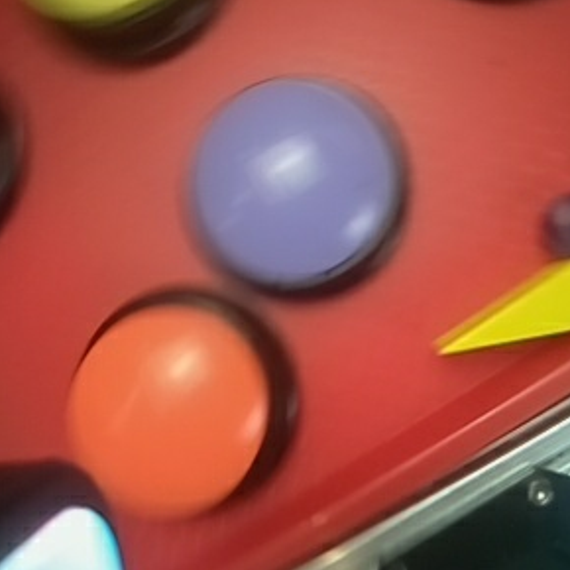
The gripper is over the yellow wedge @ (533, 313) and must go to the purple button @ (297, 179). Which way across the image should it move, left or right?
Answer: Left
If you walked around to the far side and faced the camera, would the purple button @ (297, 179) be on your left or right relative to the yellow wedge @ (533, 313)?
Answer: Right
